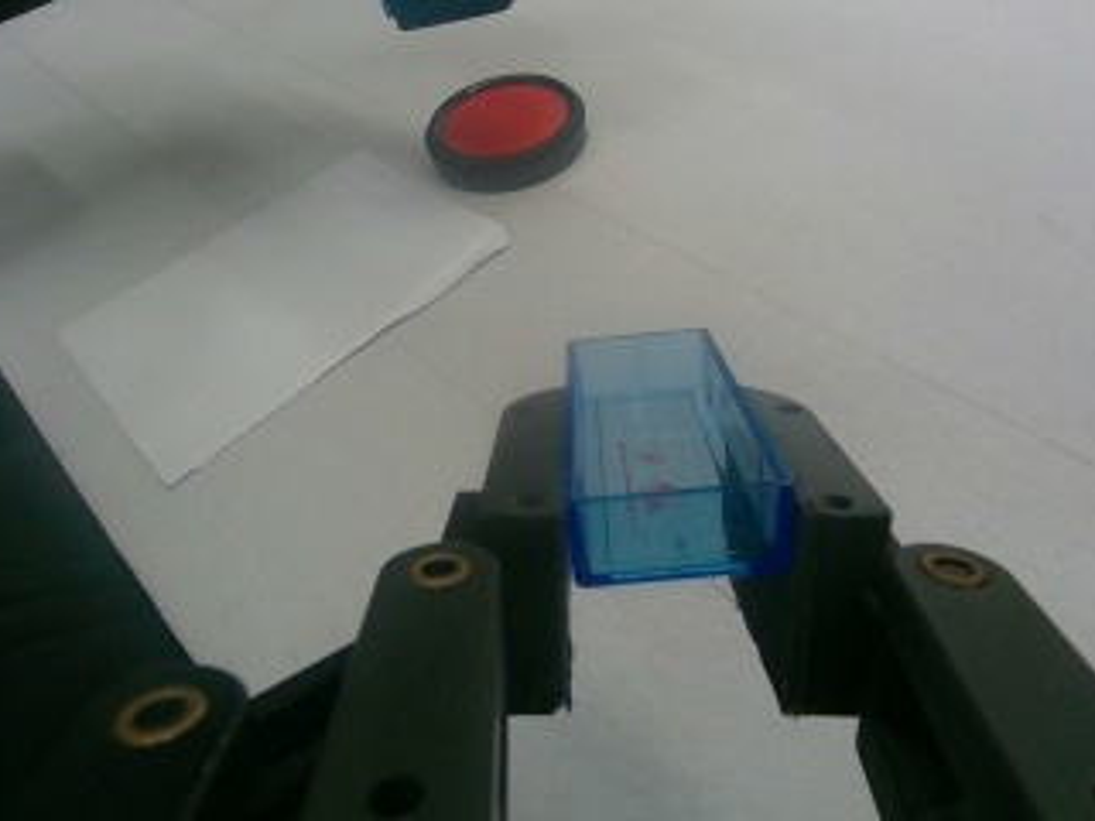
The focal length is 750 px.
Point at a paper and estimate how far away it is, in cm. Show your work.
Position in the image: (220, 336)
Endpoints: (114, 410), (427, 188)
Apparent span = sqrt((427 - 114)^2 + (410 - 188)^2) = 384 px
Actual span ≈ 14.6 cm
Distance from the camera = focal length * actual span / apparent span = 750 * 14.6 / 384 = 28.5 cm
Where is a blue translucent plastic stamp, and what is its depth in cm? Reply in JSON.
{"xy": [679, 494], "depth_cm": 8.1}
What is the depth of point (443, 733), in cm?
5.2
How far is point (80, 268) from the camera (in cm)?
31.5
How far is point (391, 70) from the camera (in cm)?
38.1
